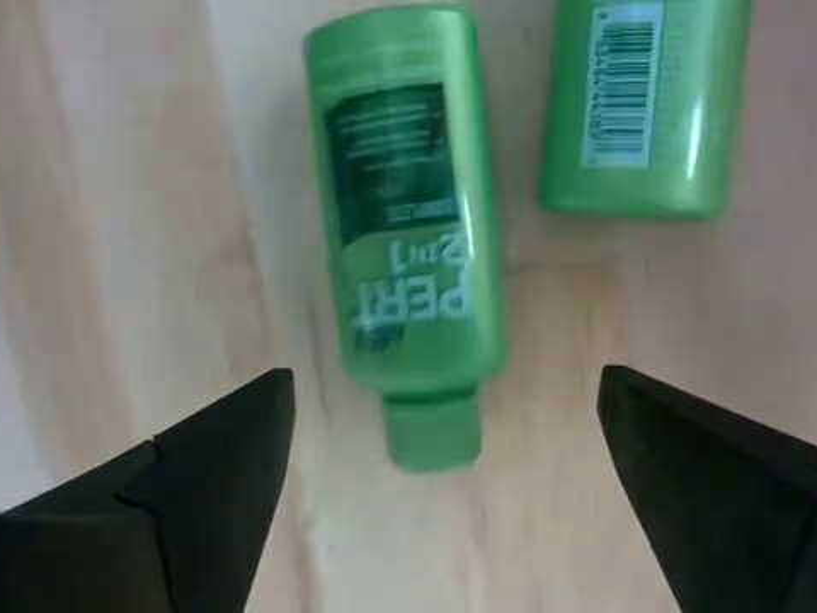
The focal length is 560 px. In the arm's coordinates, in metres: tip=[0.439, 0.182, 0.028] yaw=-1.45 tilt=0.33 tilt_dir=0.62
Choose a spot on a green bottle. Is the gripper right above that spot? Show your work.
Green bottle: at (651, 53)
Going straight down, the gripper lands at: (463, 389)
Error right in the picture ~ 0.036 m
Error up in the picture ~ 0.067 m
Picture right, in the arm's axes = (cos(yaw), sin(yaw)) = (cos(-1.45), sin(-1.45)) = (0.121, -0.993)
Picture up, in the arm's axes = (-sin(yaw), cos(yaw)) = (0.993, 0.121)
Move = error right * picture right + error up * picture up = 0.036 * (0.121, -0.993) + 0.067 * (0.993, 0.121) = (0.071, -0.028) m
New position = tip + move = (0.439, 0.182) + (0.071, -0.028) = (0.510, 0.154) m
Distance to move = sqrt(0.071**2 + (-0.028)**2) = 0.076 m
Lined up (within 0.02 m)? 0.076 >= 0.02, so no
